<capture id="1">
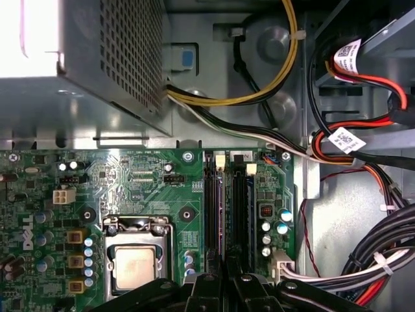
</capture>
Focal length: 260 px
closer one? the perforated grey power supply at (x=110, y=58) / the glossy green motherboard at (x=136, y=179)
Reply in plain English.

It looks like the perforated grey power supply is nearer.

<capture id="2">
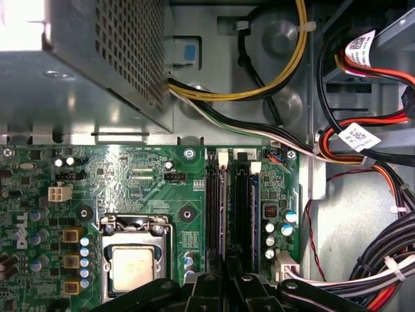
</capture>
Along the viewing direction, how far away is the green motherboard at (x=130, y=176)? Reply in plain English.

185 millimetres, roughly.

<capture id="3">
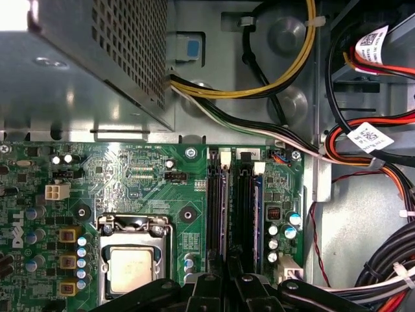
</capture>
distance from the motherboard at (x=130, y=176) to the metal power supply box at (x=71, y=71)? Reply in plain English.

Straight line: 129 millimetres.

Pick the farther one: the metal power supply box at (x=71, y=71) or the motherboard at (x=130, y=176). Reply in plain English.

I think the motherboard.

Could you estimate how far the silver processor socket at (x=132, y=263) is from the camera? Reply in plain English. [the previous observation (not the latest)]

About 179 millimetres from the camera.

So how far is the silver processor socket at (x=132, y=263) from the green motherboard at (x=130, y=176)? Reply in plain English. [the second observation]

61 millimetres or so.

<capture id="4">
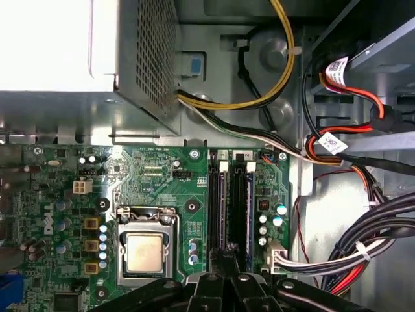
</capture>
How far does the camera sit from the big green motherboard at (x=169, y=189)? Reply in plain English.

It's about 213 millimetres away.

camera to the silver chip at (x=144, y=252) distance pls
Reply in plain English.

208 millimetres or so.

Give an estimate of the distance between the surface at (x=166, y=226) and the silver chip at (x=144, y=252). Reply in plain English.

Close to 28 millimetres.

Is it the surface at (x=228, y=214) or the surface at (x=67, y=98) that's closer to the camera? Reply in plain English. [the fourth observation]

The surface at (x=67, y=98).

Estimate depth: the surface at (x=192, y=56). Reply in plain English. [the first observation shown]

203 millimetres.

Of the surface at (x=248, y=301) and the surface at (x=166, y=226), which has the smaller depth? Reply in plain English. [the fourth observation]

The surface at (x=248, y=301) is in front.

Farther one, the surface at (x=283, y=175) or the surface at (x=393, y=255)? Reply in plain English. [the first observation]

The surface at (x=283, y=175) is the farther one.

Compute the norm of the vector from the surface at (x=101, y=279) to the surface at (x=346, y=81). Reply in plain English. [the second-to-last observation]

roughly 218 millimetres

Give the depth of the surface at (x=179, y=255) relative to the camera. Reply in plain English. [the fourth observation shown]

I'd estimate 210 millimetres.

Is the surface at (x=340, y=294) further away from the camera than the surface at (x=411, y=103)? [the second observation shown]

yes

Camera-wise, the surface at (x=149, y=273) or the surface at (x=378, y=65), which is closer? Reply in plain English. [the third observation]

The surface at (x=378, y=65), by the look of it.

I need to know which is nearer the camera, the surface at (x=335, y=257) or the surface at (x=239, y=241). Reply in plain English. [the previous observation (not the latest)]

The surface at (x=239, y=241).

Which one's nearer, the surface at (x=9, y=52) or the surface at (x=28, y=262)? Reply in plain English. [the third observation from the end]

Should be the surface at (x=9, y=52).

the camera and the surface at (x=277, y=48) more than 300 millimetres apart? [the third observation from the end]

no

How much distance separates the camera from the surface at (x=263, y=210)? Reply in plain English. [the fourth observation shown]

It's 206 millimetres away.

